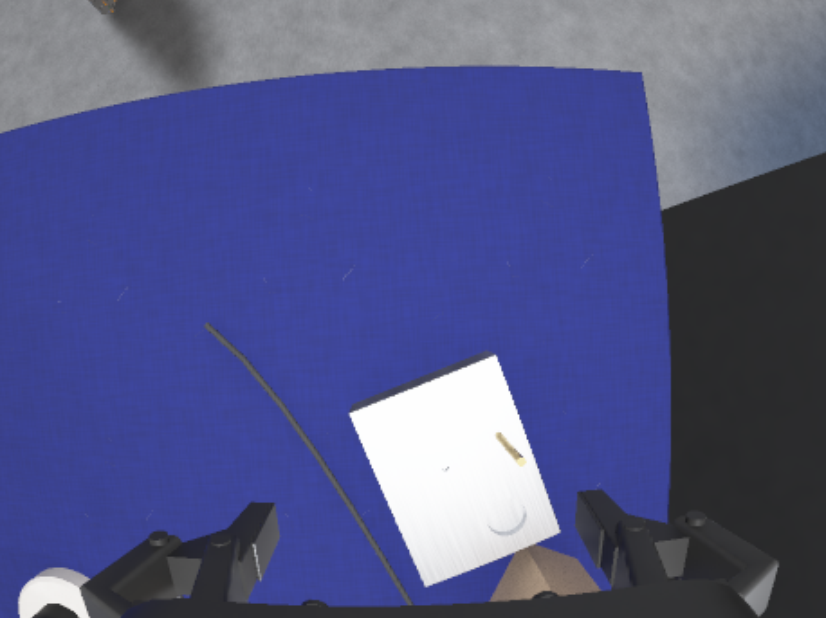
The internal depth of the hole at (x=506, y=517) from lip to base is 7mm.
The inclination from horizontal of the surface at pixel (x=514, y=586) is 90 degrees.
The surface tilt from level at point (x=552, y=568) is 90 degrees.
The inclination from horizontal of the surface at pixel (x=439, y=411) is 0 degrees.
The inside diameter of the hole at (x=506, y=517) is 24mm.
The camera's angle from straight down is 2 degrees.
